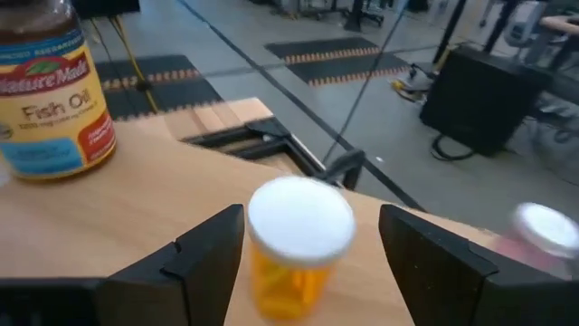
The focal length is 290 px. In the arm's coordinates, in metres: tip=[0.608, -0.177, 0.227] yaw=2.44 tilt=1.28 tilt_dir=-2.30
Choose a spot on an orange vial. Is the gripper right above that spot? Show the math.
Orange vial: pixel (297, 244)
Where the gripper would land: (312, 227)
Gap right in the picture ~ -0.006 m
Gap up in the picture ~ -0.008 m
Picture right, in the arm's axes = (cos(yaw), sin(yaw)) = (cos(2.44), sin(2.44)) = (-0.764, 0.645)
Picture up, in the arm's axes = (-sin(yaw), cos(yaw)) = (-0.645, -0.764)
Move = gap right * picture right + gap up * picture up = -0.006 * (-0.764, 0.645) + (-0.008) * (-0.645, -0.764) = (0.010, 0.002) m
Target = tip + move = (0.608, -0.177) + (0.010, 0.002) = (0.618, -0.175) m
Length of the move = sqrt(0.010**2 + 0.002**2) = 0.010 m
Lined up (within 0.02 m)? 0.010 < 0.02, so yes
